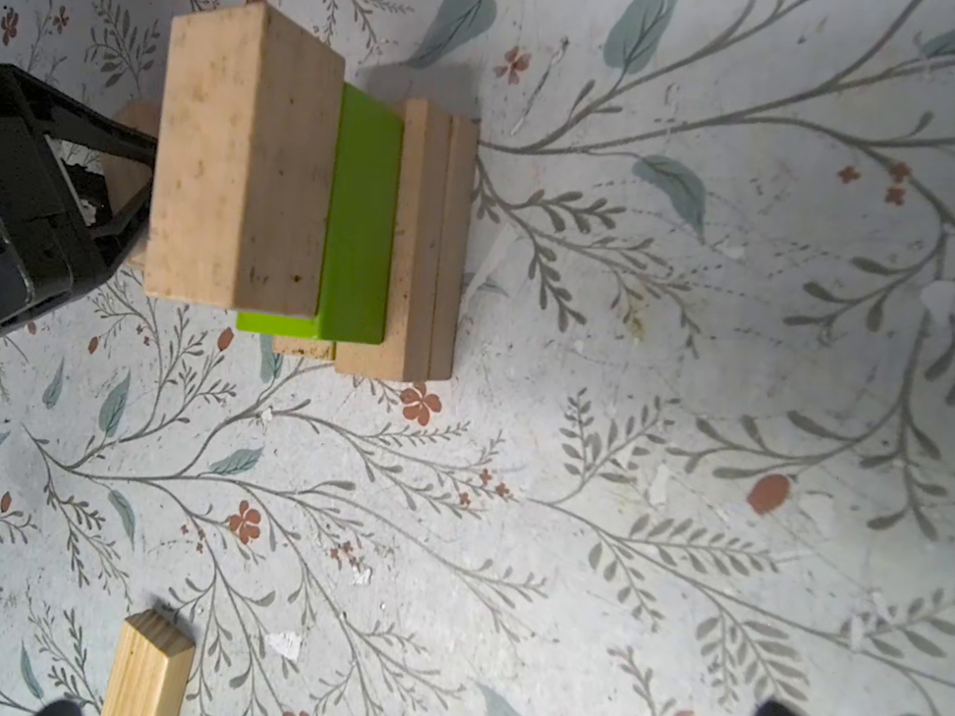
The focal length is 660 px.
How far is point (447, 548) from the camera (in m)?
0.21
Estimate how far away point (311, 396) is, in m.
0.24
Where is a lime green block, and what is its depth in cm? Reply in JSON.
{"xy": [356, 266], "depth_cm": 17.4}
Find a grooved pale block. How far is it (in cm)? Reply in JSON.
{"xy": [152, 647], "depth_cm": 25.6}
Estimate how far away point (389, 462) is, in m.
0.22
